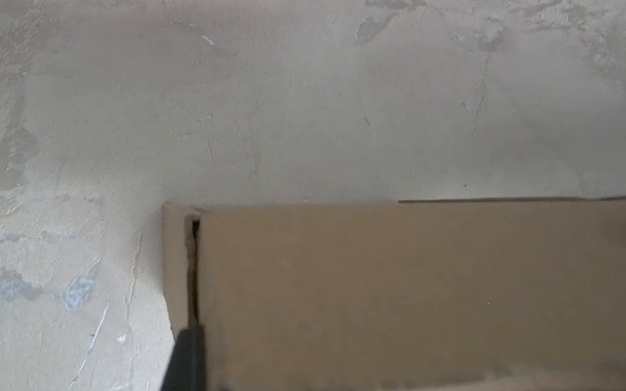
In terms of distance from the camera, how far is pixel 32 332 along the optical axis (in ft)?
0.701

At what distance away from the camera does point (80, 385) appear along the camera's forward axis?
22.4 cm

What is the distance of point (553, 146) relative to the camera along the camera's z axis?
360mm

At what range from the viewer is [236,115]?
10.37 inches

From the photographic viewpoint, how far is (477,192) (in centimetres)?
33.1

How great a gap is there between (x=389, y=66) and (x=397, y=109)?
0.093 ft

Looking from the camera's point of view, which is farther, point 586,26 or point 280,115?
point 586,26

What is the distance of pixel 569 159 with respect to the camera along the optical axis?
36.4 centimetres

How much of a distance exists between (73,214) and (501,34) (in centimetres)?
32.8

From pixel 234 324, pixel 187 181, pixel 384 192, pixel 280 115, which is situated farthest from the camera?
pixel 384 192

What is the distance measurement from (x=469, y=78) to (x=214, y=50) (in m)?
0.188

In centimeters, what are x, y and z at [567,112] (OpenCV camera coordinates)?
(18.1, -6.3, 36.8)

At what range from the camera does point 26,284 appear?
0.697 feet

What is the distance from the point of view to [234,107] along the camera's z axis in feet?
0.864

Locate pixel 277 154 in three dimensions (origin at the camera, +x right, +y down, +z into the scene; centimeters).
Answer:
(-2.4, -2.5, 27.4)

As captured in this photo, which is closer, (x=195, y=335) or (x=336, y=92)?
(x=195, y=335)

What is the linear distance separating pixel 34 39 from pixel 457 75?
11.45 inches

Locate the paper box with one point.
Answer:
(440, 296)
